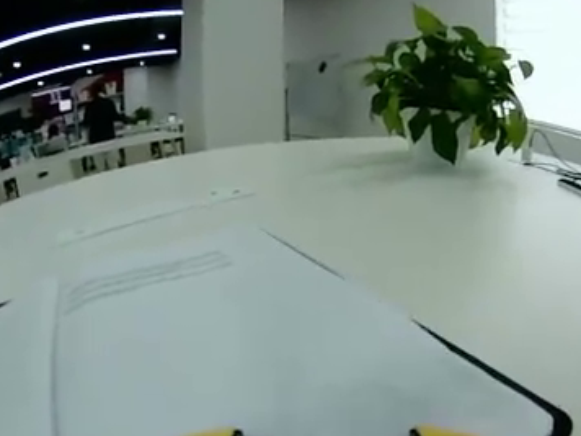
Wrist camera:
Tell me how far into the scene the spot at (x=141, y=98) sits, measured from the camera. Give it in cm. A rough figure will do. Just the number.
635
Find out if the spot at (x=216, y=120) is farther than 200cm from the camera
Yes.
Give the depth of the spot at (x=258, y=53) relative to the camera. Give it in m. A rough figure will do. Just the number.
2.69
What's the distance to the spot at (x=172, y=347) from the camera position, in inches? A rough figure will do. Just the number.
6
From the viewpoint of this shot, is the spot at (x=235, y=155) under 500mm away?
No.
